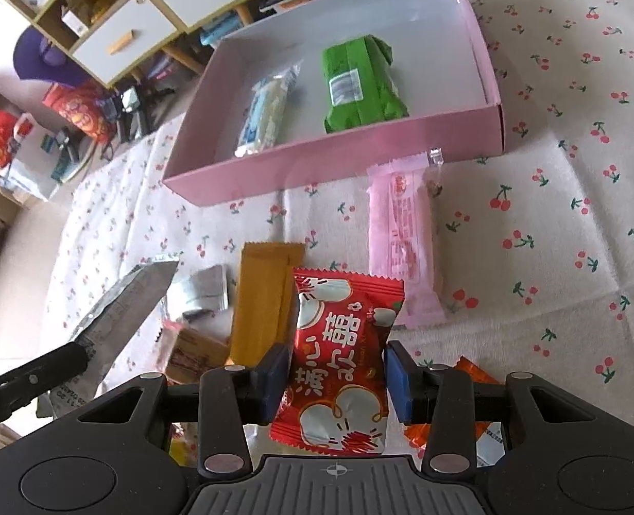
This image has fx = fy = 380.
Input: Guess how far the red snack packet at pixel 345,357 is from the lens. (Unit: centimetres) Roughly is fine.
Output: about 13 cm
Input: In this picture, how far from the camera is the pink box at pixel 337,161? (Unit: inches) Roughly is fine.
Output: about 9 in
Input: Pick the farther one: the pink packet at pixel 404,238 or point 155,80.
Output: point 155,80
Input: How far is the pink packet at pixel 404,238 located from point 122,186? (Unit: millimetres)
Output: about 370 mm
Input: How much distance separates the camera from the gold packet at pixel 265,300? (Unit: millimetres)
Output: about 230 mm
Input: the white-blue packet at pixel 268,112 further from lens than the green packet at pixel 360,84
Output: yes
